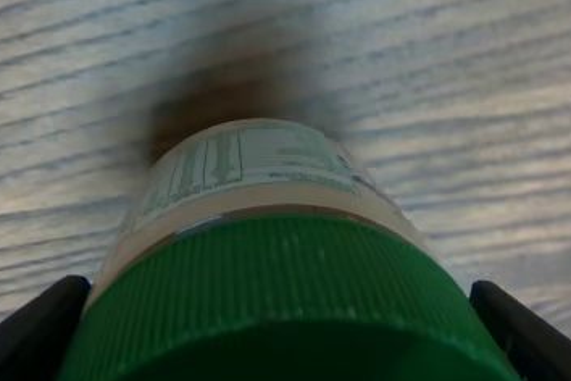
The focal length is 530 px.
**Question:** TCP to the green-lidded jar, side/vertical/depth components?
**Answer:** right: 0.1 cm, then up: 2.8 cm, then back: 2.6 cm

